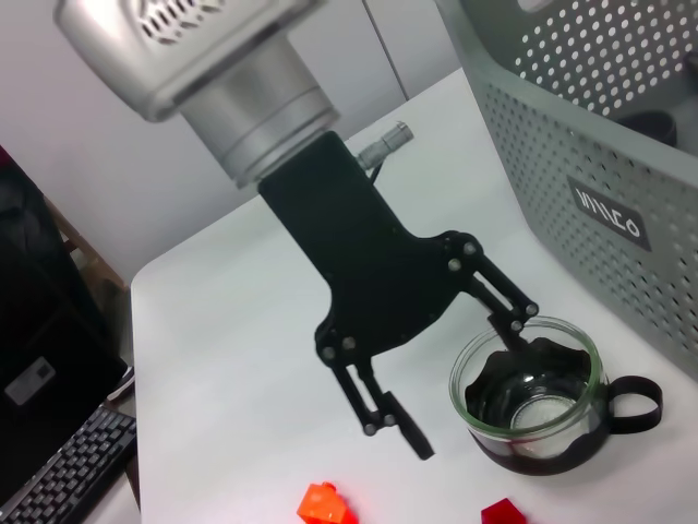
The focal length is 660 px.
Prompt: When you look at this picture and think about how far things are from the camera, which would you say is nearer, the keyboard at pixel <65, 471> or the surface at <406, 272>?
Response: the surface at <406, 272>

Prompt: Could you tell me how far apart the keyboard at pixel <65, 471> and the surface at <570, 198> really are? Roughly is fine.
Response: 72 cm

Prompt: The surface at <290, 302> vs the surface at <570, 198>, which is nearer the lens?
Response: the surface at <570, 198>

